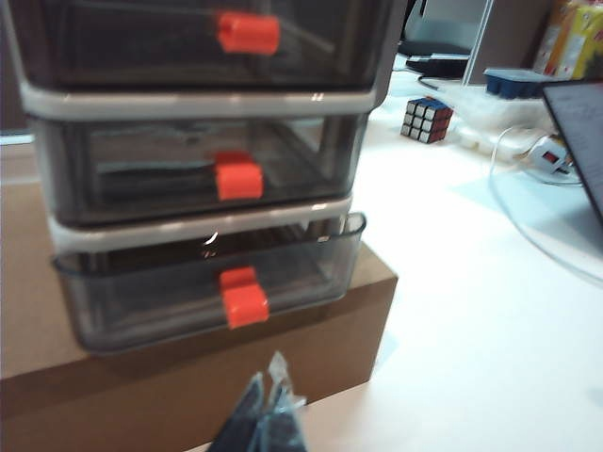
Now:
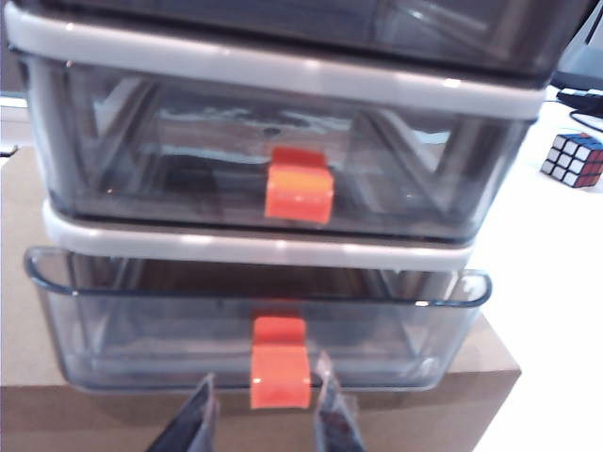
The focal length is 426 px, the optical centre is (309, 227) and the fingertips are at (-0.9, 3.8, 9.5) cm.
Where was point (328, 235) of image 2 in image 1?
[258, 207]
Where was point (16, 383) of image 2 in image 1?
[45, 366]
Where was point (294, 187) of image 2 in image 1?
[237, 177]
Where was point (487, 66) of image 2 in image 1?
[337, 83]
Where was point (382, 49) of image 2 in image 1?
[271, 82]
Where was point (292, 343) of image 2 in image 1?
[248, 283]
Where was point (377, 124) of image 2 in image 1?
[276, 129]
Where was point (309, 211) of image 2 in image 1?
[249, 191]
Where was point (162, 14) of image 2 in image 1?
[129, 82]
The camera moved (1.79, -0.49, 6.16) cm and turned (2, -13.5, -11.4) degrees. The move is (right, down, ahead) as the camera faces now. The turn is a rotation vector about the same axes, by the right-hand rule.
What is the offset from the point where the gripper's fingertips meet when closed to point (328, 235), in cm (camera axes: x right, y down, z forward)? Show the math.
Match in image 1: (258, 207)
Lens distortion: small
With the camera's turn undone = (258, 207) rotated by (-2, 13.5, 11.4) degrees = (362, 222)
Shift in x = 362 − 328 = 34 px
Pixels from centre = 362 − 309 = 53 px
Depth = (focal length × move right − pixels from centre × move ahead) / shift = (426 × 1.79 − 53 × 6.16) / 34 = (762.54 − 326.48) / 34 = 436.06 / 34 = 12.8 cm
Right of the camera = (x − centre x) × depth / focal length = (328 − 309) × 12.8 / 426 = 0.6 cm
Down from the camera = (y − centre y) × depth / focal length = (235 − 227) × 12.8 / 426 = 0.2 cm
From the fingertips = (right, down, depth) − fingertips = (0.6, 0.2, 12.8) − (-0.9, 3.8, 9.5) = (1.5, -3.6, 3.3) cm
Between the fingers? no
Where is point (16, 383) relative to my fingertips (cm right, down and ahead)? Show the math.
Match in image 1: (45, 366)
Lens distortion: small
With the camera's turn undone = (45, 366) rotated by (-2, 13.5, 11.4) degrees = (146, 326)
Shift in x = 146 − 16 = 130 px
Pixels from centre = 146 − 309 = -163 px
Depth = (focal length × move right − pixels from centre × move ahead) / shift = (426 × 1.79 − (-163) × 6.16) / 130 = (762.54 − (-1004.08)) / 130 = 1766.62 / 130 = 13.6 cm
Right of the camera = (x − centre x) × depth / focal length = (16 − 309) × 13.6 / 426 = -9.4 cm
Down from the camera = (y − centre y) × depth / focal length = (383 − 227) × 13.6 / 426 = 5.0 cm
From the fingertips = (right, down, depth) − fingertips = (-9.4, 5.0, 13.6) − (-0.9, 3.8, 9.5) = (-8.5, 1.2, 4.1) cm
Between the fingers? no
